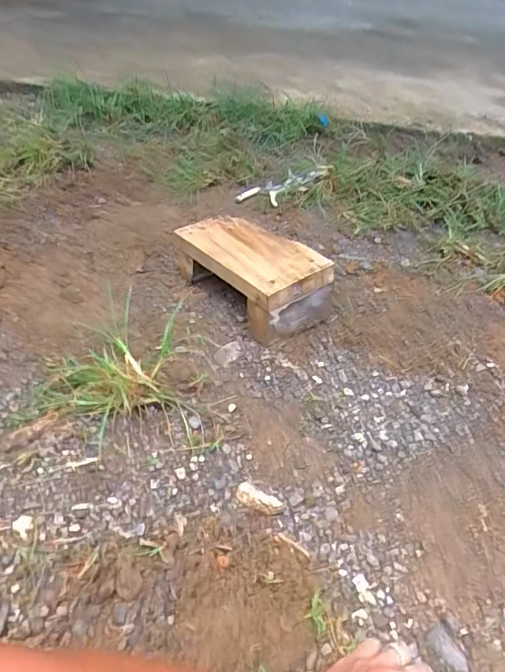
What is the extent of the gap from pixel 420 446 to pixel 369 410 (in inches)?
3.45

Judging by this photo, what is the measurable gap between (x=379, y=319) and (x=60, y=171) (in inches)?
37.06

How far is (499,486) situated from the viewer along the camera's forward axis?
0.632 m

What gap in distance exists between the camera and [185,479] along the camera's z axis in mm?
621

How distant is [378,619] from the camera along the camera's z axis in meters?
0.493

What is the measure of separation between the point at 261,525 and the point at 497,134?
1.620m

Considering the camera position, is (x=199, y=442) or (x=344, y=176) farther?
(x=344, y=176)

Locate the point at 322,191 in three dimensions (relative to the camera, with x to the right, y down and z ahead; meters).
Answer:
(0.180, -0.373, 1.292)

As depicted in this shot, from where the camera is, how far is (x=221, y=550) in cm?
53.9

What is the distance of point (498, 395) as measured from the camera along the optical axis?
76.2 cm

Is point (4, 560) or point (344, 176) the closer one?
point (4, 560)

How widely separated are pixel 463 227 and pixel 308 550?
879 mm

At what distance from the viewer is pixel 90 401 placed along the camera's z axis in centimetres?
68.3

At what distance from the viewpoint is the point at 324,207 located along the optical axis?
1.244 meters

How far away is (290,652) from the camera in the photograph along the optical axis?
466 millimetres

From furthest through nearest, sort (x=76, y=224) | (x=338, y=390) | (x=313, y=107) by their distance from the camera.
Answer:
(x=313, y=107) → (x=76, y=224) → (x=338, y=390)

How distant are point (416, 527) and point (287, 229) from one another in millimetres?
756

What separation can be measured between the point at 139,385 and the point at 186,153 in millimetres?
1001

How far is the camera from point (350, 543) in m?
0.559

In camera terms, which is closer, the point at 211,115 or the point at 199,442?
the point at 199,442

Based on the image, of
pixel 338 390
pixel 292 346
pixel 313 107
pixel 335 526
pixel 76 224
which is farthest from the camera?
pixel 313 107

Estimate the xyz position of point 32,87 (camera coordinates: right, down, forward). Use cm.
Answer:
(-85.4, -96.5, 194.1)

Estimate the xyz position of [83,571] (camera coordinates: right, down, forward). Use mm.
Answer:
(-174, 243, 515)
